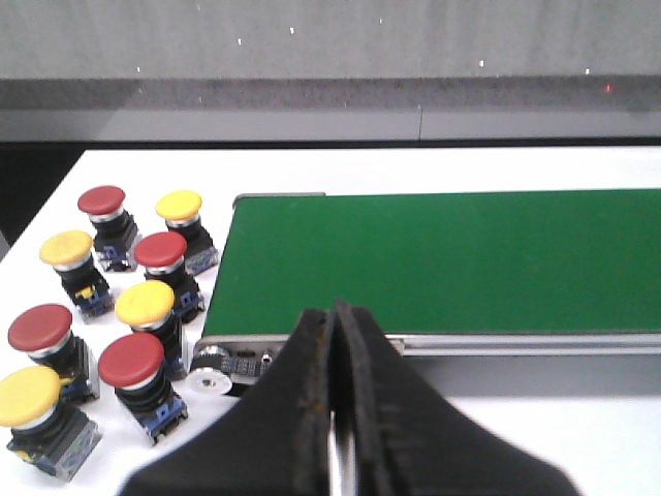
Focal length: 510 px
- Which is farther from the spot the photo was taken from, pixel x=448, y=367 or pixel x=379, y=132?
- Pixel x=379, y=132
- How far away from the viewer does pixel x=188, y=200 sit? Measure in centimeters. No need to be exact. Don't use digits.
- Forty-three centimetres
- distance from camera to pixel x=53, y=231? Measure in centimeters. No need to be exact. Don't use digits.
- Fifty-two centimetres
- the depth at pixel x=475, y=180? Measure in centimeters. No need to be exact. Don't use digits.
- Fifty-six centimetres
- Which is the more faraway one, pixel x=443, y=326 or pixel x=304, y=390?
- Pixel x=443, y=326
